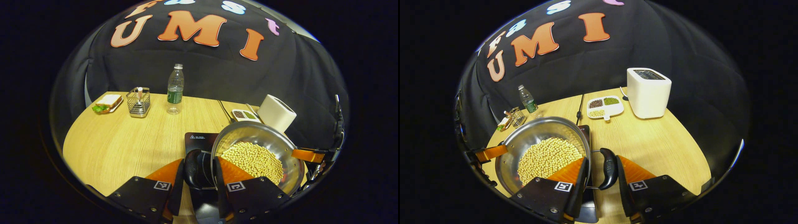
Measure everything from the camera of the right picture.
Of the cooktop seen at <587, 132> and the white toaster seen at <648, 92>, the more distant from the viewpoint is the cooktop.
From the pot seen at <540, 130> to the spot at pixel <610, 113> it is 10.4 inches.
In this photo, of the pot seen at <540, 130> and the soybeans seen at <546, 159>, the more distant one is the pot.
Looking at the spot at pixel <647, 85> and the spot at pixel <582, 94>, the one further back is the spot at pixel <582, 94>.
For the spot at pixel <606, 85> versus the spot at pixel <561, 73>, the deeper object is the spot at pixel <606, 85>.
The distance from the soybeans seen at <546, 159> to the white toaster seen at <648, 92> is 13.4 inches.
